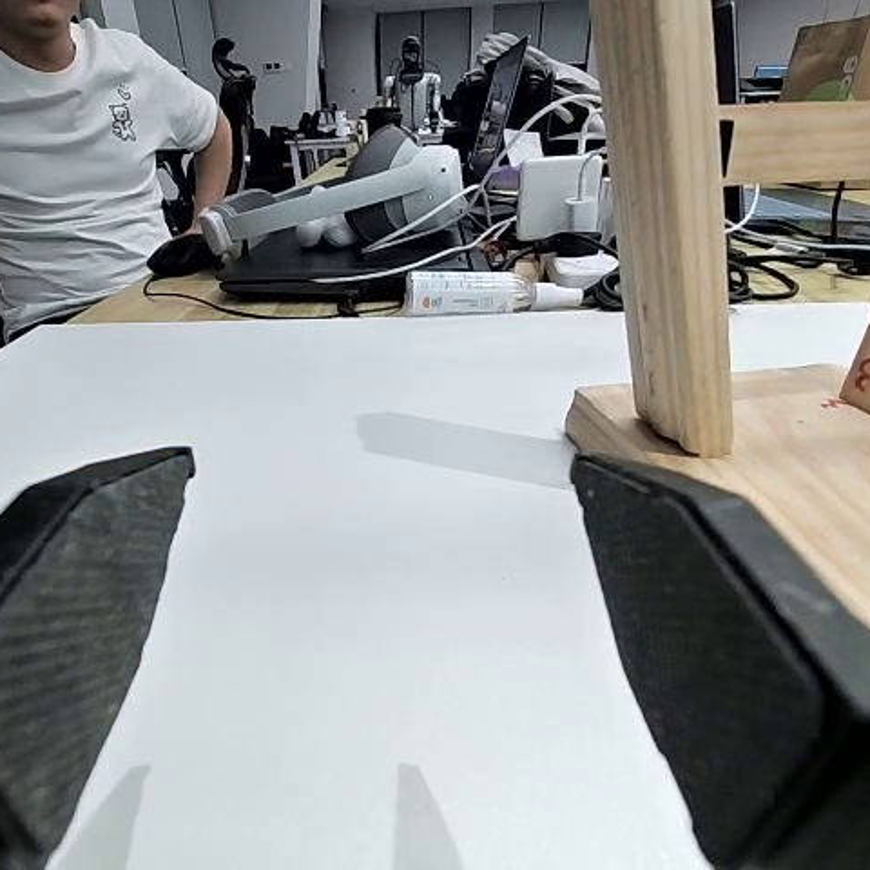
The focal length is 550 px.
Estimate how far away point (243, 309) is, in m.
0.548
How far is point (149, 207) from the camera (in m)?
0.975
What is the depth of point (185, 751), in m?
0.144
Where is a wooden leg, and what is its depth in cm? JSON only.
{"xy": [653, 44], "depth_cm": 16.2}
